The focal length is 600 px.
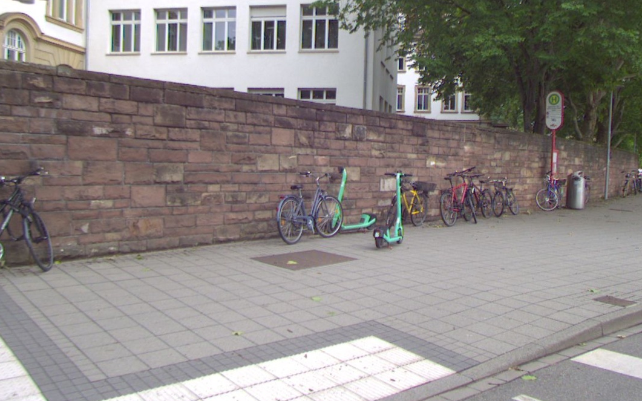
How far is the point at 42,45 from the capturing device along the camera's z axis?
2496 centimetres

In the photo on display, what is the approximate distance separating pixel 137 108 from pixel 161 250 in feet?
6.08

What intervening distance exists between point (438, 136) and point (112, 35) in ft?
65.4

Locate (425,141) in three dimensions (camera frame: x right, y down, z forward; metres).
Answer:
(2.30, -1.25, 13.23)

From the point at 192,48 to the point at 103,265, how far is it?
2090 centimetres

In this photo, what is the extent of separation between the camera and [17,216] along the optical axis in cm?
681

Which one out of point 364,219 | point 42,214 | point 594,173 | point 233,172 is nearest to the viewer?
point 42,214

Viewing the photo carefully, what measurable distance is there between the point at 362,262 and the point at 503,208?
9.76 m

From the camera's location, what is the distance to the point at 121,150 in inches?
303

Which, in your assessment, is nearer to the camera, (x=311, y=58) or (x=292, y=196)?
(x=292, y=196)

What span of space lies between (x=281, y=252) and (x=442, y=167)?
6.54m

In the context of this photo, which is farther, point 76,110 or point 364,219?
point 364,219

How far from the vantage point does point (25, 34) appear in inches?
942

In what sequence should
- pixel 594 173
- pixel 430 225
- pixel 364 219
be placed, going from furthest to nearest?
pixel 594 173 → pixel 430 225 → pixel 364 219

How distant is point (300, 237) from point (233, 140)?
75.0 inches

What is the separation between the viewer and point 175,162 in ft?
27.4

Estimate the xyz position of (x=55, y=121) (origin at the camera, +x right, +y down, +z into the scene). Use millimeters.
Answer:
(-3131, -901, 7032)

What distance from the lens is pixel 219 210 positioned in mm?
8989

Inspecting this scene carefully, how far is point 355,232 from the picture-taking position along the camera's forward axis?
423 inches

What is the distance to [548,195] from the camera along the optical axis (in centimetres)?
1817

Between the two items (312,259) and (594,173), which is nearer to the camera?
(312,259)

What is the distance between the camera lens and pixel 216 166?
8.89 metres

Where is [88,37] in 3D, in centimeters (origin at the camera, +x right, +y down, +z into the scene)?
(-1084, -732, 2753)
